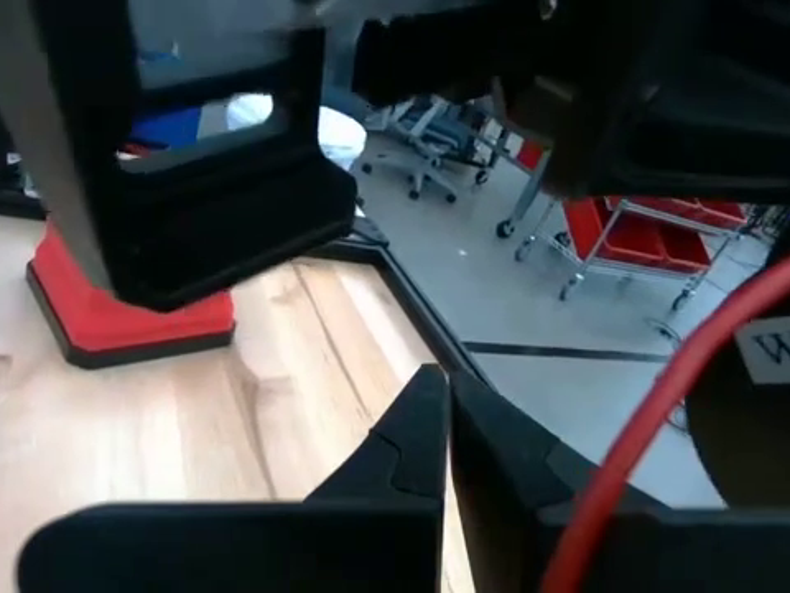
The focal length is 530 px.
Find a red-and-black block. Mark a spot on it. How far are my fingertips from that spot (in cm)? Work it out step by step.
Where the fingertips would meet: pixel (449, 390), depth ≈ 10.9 cm
Red-and-black block: pixel (107, 331), depth ≈ 32.4 cm
Forward = object depth - fingertip depth = 32.4 - 10.9 = 21.5 cm
Right of the fingertips ≈ -18.8 cm
Down from the fingertips ≈ 0.1 cm
Distance = sqrt(forward^2 + right^2 + down^2) = sqrt(21.5^2 + (-18.8)^2 + 0.1^2) = 28.6 cm
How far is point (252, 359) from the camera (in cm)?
39.0
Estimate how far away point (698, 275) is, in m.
3.443
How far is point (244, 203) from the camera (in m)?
0.061
